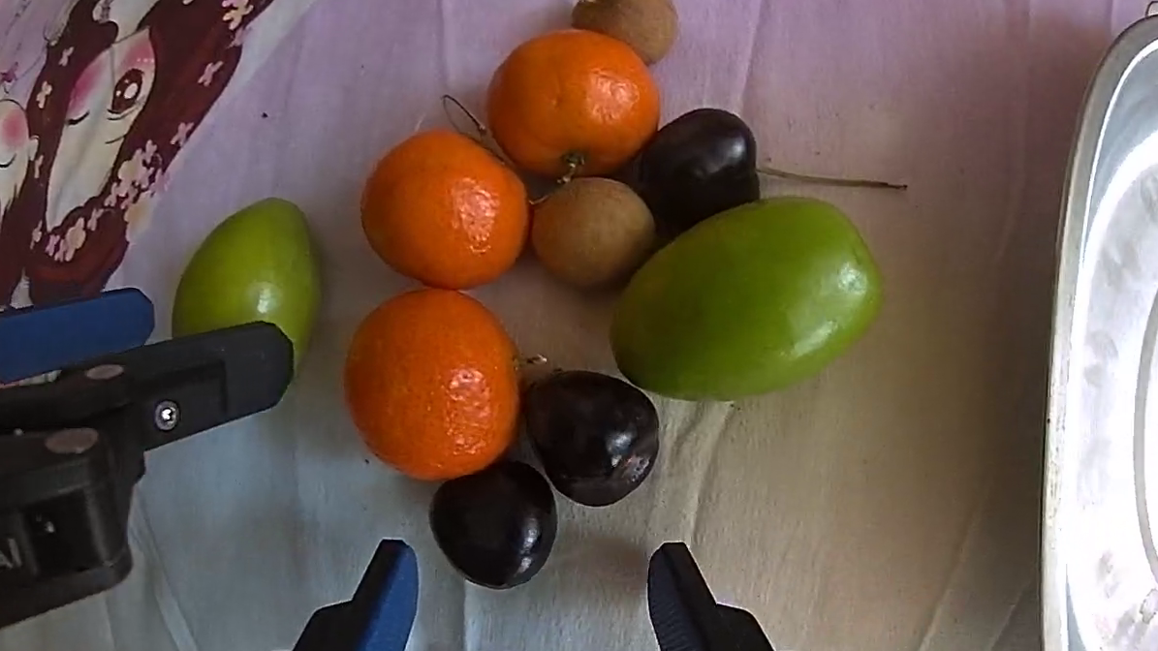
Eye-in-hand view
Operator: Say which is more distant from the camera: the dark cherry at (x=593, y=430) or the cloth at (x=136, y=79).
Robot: The cloth
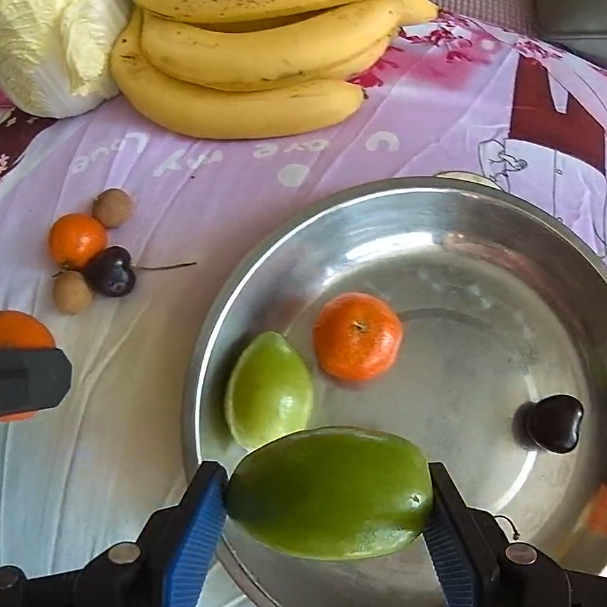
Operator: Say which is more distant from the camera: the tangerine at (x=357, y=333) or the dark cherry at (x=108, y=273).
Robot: The dark cherry
